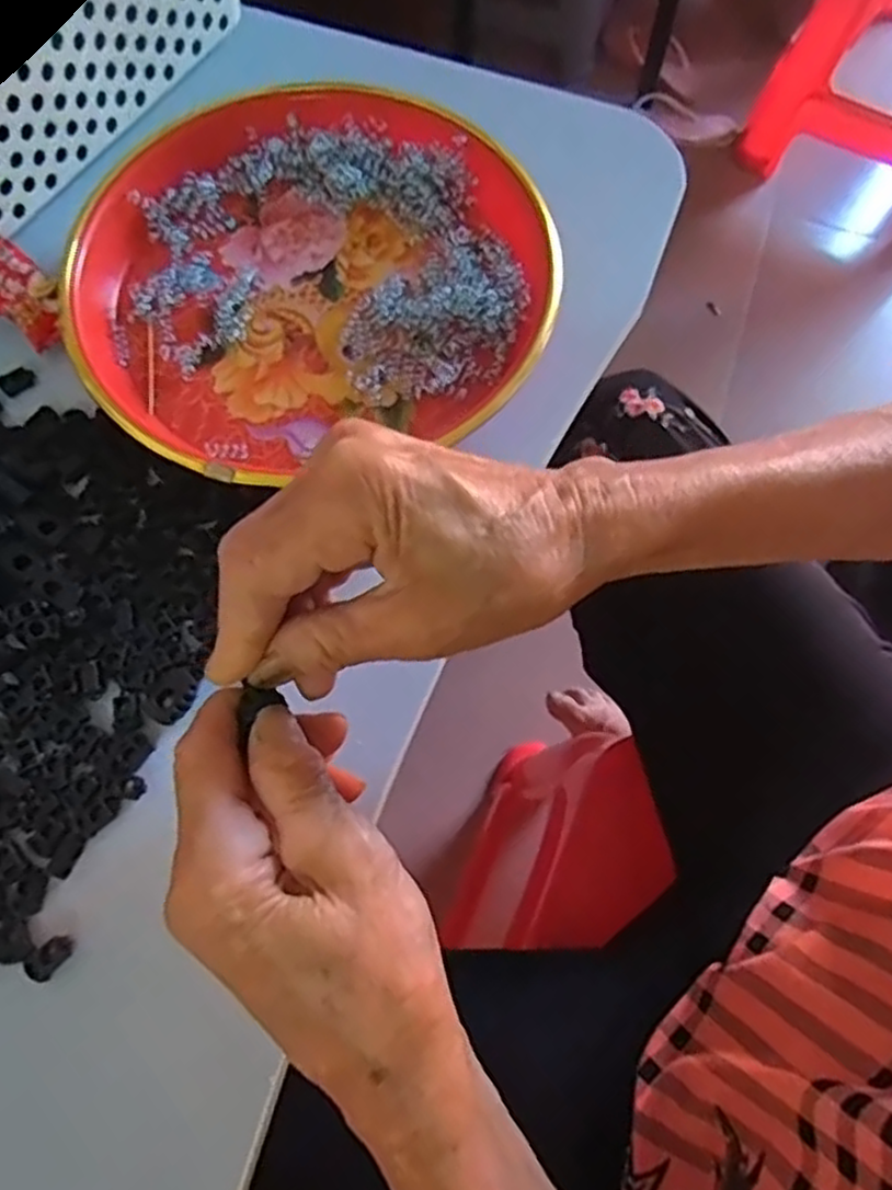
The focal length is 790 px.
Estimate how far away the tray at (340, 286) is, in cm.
36.8
